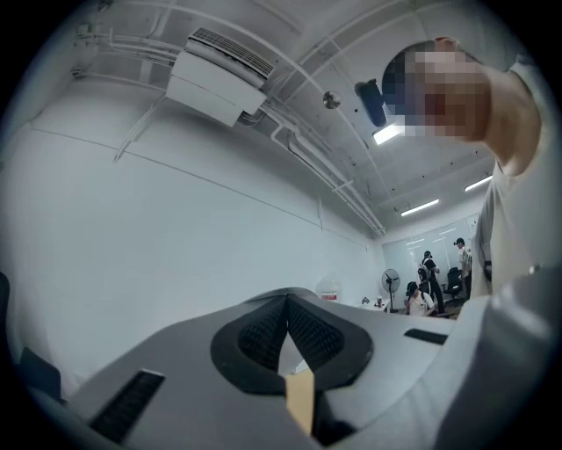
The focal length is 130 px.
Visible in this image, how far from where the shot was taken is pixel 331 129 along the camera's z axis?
203.8cm

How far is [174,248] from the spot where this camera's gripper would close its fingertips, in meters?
1.031

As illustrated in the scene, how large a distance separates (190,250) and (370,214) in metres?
3.608

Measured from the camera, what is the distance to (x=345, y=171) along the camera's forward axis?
2.108 metres

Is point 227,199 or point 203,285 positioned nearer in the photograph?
point 203,285

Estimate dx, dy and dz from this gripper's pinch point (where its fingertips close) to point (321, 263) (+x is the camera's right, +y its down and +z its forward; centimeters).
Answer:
(56.5, 50.4, 175.9)

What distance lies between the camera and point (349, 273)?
7.786 feet

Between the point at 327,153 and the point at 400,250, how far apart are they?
4453 mm

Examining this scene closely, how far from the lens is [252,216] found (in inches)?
51.98

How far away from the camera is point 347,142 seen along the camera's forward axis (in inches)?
93.19

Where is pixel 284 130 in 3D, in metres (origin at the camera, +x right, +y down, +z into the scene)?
(0.027, -1.258, 1.531)

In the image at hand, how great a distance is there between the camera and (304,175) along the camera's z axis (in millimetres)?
2361

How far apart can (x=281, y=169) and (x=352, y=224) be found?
249.9cm

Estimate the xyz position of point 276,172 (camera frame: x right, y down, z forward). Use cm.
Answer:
(-9.7, -75.7, 181.6)

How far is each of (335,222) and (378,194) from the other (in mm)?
2750

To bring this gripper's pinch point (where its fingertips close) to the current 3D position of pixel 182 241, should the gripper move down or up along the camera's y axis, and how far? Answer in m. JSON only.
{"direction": "down", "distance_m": 0.062}

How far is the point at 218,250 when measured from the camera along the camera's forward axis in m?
0.995

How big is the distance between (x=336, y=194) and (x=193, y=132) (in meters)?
3.144

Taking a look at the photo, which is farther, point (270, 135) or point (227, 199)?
point (270, 135)

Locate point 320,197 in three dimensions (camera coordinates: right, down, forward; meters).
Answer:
(0.720, -0.547, 2.482)

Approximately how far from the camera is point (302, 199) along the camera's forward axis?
2040 millimetres

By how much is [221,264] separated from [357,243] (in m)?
3.322

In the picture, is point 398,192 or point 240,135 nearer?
point 240,135

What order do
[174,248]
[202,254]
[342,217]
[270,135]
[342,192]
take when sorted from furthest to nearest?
[342,217], [342,192], [270,135], [202,254], [174,248]

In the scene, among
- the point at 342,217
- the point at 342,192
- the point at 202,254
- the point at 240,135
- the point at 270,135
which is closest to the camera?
the point at 202,254

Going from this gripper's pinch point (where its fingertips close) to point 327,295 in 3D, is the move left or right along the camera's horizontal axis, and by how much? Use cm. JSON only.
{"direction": "right", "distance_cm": 54.4}

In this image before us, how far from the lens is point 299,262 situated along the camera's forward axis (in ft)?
5.126
